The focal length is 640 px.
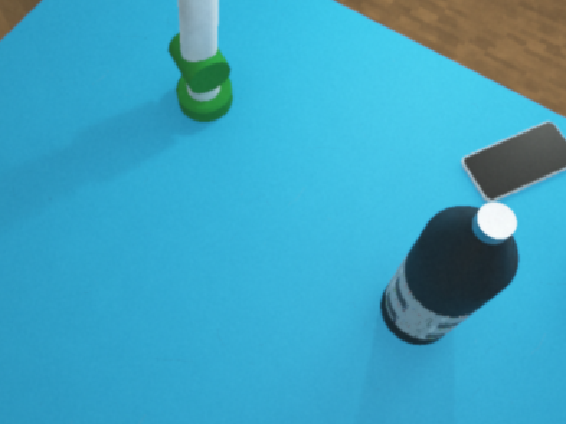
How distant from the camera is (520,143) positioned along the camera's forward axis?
891 millimetres

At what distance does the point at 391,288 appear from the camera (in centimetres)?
74.4

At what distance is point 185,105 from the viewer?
874 mm

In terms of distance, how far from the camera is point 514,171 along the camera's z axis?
2.872 ft

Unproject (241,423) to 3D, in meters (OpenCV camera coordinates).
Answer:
(-0.049, 0.240, 0.762)

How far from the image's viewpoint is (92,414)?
0.76 meters

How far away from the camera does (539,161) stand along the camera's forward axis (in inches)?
34.71

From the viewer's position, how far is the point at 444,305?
0.62m

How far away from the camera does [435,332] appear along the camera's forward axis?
725 millimetres

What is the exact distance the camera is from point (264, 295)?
32.11 inches

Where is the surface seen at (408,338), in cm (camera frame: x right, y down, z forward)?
(14.6, 14.6, 77.9)
